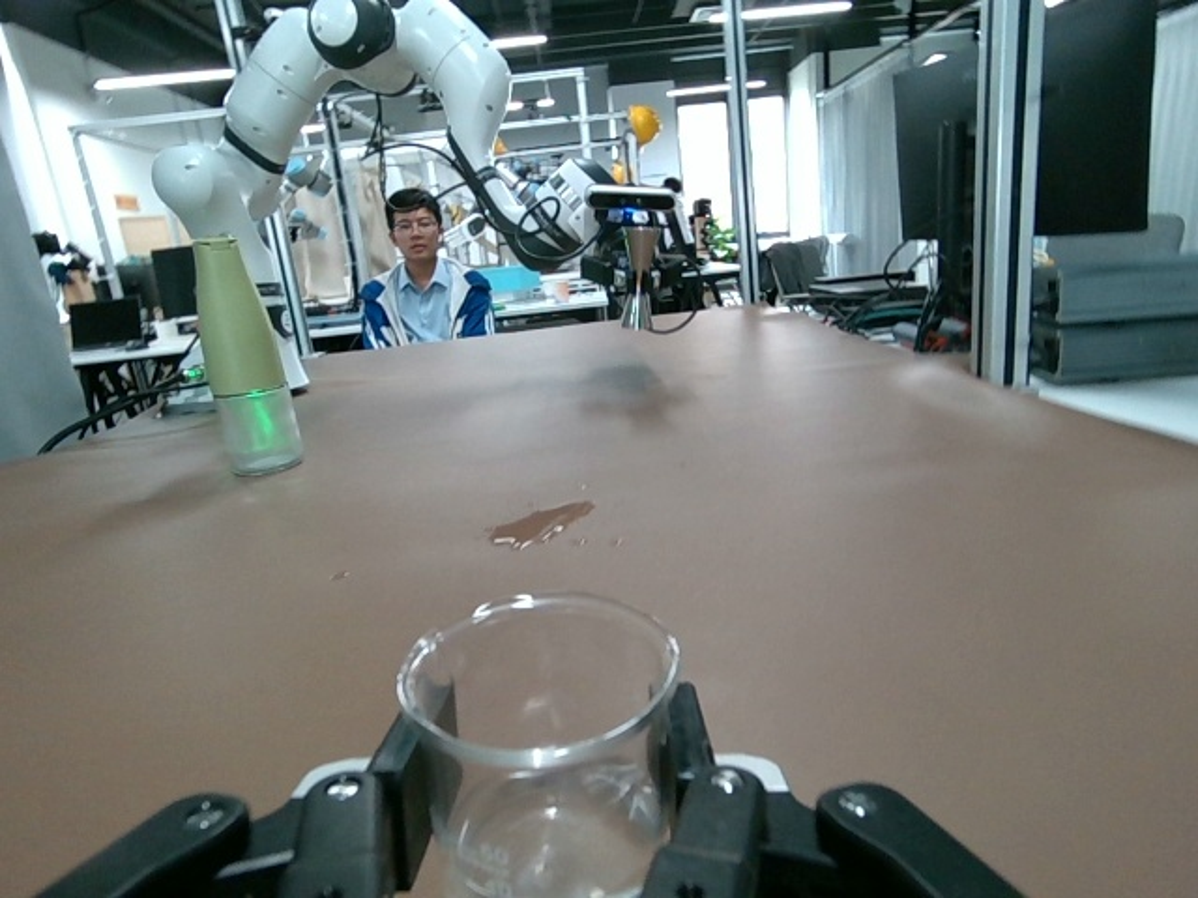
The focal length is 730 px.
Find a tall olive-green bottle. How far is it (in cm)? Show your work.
Pixel: (244, 365)
Edges: (209, 239), (272, 472)
Size in pixels = √((272 − 209)² + (472 − 239)²) = 241 px
True size ≈ 23.0 cm
Depth = focal length × true size ÷ size in pixels = 730 × 23.0 ÷ 241 = 69.7 cm
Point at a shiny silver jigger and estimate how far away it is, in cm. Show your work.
Pixel: (642, 238)
Edges: (638, 328), (643, 227)
Size in pixels = √((643 − 638)² + (328 − 227)²) = 101 px
True size ≈ 11.6 cm
Depth = focal length × true size ÷ size in pixels = 730 × 11.6 ÷ 101 = 83.8 cm
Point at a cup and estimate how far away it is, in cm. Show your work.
Pixel: (551, 790)
Edges: (422, 745), (663, 745)
Size in pixels = 663 − 422 = 241 px
True size ≈ 4.3 cm
Depth = focal length × true size ÷ size in pixels = 730 × 4.3 ÷ 241 = 13.0 cm
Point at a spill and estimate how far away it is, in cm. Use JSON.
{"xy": [543, 524], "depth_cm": 51.3}
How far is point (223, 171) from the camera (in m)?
1.058
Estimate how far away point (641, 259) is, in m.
0.817
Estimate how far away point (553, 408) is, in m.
0.886
